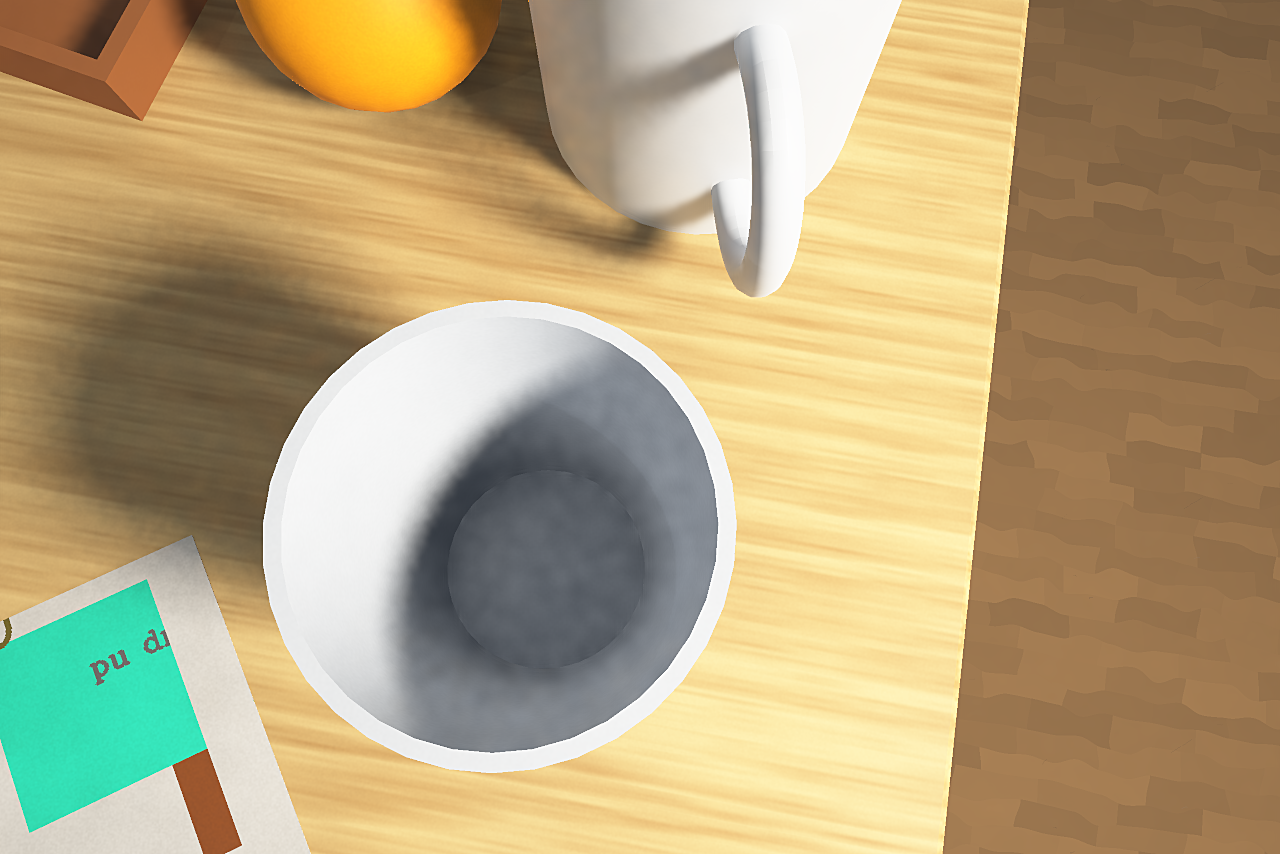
width across the cup seen at (x=499, y=536) (cm) = 7.7
nearest to cam (the mug seen at (x=687, y=115)|the cup seen at (x=499, y=536)) = mug
